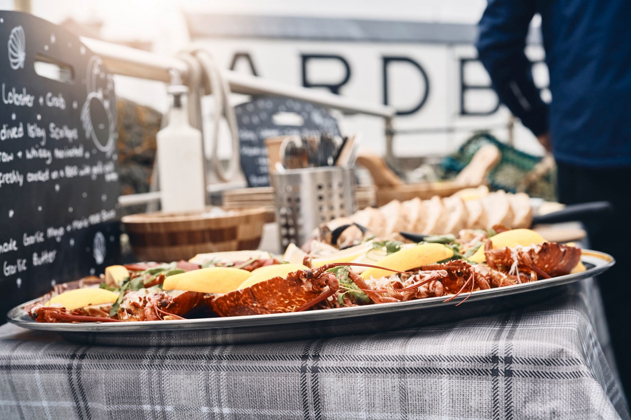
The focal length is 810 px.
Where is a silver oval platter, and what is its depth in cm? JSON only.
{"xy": [316, 320], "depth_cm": 77.1}
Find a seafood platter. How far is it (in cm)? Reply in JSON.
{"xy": [312, 286], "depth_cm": 76.8}
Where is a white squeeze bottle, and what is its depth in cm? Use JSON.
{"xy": [180, 158], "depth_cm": 140.2}
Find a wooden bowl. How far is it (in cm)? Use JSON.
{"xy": [192, 233], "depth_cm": 120.1}
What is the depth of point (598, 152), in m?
1.650
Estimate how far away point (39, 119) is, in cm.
105.1
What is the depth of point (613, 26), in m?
1.556
